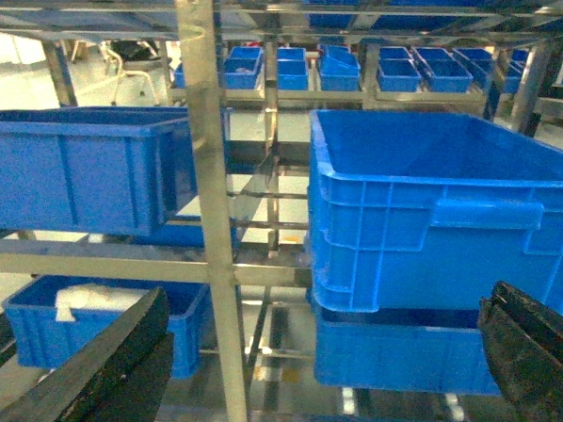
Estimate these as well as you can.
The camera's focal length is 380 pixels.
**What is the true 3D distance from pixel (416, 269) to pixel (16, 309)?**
About 84.6 centimetres.

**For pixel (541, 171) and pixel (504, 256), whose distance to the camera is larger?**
Looks like pixel (541, 171).

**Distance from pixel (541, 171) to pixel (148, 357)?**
57.8 centimetres

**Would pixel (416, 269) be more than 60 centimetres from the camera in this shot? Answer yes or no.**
No

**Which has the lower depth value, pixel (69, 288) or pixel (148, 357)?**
That would be pixel (148, 357).

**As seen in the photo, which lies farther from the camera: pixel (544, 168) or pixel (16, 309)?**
Pixel (16, 309).

